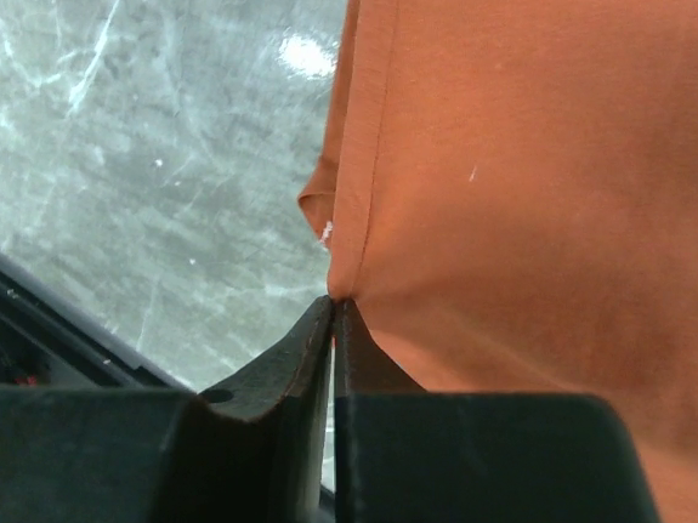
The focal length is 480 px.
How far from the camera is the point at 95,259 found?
240 mm

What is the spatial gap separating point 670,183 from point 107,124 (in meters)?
0.201

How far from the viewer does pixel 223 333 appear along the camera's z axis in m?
0.222

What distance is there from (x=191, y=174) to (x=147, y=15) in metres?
0.058

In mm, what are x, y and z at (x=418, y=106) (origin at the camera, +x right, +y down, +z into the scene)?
(20, -44, 134)

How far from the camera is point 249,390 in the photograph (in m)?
0.078

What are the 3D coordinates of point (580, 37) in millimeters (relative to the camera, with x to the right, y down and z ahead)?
(56, -54, 112)

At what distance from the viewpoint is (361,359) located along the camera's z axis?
9.4 centimetres

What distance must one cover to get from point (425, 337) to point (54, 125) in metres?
0.186

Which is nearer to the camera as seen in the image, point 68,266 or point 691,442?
point 691,442

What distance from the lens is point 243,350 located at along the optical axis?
8.73 inches

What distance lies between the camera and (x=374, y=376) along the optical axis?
85mm

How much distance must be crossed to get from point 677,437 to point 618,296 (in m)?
0.047

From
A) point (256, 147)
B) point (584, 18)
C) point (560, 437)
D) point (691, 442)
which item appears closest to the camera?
point (560, 437)

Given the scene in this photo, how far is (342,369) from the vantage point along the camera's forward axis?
90mm

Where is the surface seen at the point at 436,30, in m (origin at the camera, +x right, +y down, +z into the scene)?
(0.023, -0.061, 0.124)

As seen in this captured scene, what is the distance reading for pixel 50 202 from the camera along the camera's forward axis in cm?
23.5

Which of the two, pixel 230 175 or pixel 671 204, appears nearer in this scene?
pixel 671 204

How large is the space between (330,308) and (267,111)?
2.92 inches

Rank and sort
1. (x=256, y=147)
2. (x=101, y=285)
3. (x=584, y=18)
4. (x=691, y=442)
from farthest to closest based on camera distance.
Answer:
(x=101, y=285)
(x=256, y=147)
(x=691, y=442)
(x=584, y=18)

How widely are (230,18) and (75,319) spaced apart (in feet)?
0.680

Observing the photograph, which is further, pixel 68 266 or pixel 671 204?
pixel 68 266

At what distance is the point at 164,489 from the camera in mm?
30
